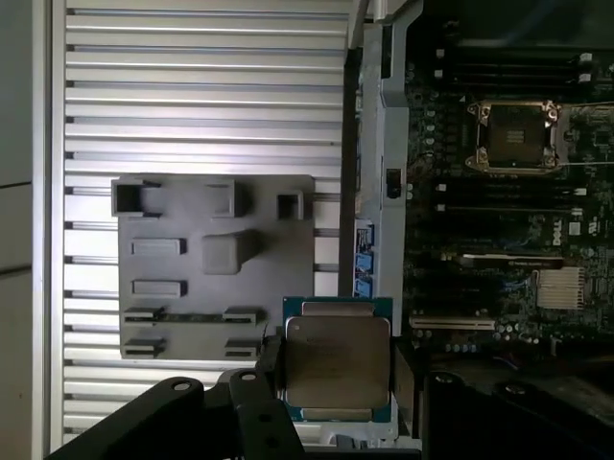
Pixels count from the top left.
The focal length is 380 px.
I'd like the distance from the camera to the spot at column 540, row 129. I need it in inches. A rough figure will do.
15 in
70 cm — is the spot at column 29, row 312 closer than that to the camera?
no
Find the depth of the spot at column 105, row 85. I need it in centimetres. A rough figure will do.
42 cm
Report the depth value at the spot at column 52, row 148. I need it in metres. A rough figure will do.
0.43 m
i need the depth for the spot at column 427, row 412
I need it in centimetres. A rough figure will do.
10 cm
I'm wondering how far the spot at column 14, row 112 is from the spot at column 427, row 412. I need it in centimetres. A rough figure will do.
52 cm
